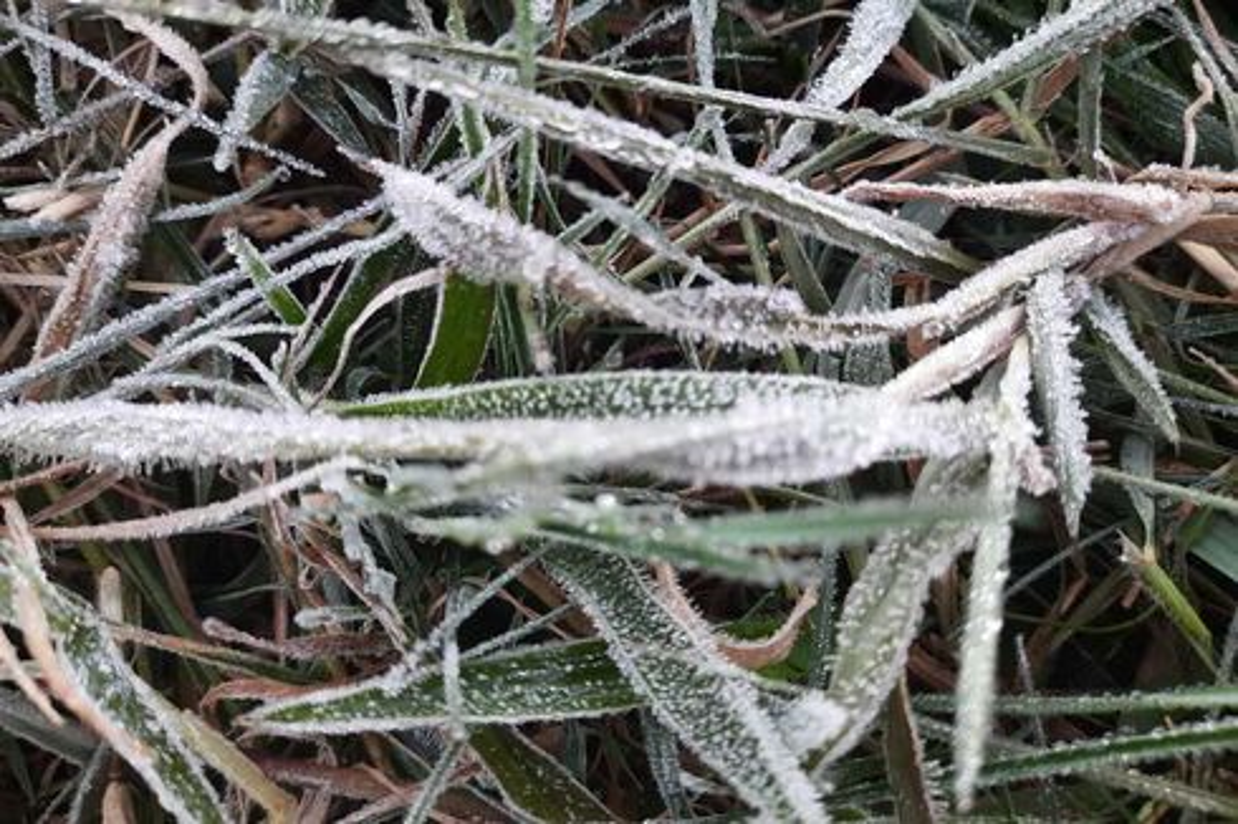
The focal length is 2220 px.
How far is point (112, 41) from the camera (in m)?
0.291
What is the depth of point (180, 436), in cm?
23.9
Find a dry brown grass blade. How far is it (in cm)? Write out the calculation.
Location: (117, 213)
Opposite edges: (36, 395), (183, 41)
Size in pixels = sqrt((183 - 36)^2 + (395 - 41)^2) = 383 px
Real size: about 4.7 cm
Depth = focal length * real size / size in pixels = 2220 * 4.7 / 383 = 27.2 cm
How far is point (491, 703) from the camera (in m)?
0.246
